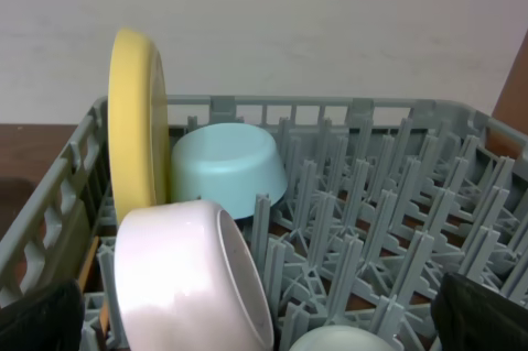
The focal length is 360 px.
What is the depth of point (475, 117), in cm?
47.4
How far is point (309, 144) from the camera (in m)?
0.48
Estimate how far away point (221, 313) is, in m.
0.16
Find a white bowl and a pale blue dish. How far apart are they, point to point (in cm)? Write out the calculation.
White bowl: at (193, 307), depth ≈ 15.5 cm
Pale blue dish: at (227, 164), depth ≈ 30.0 cm
Offset in the image plane ≈ 6.7 cm
Depth offset = 30.0 − 15.5 = 14.5 cm
Total distance = √(offset in the image plane² + depth offset²) = √(6.7² + 14.5²) = 16.0 cm
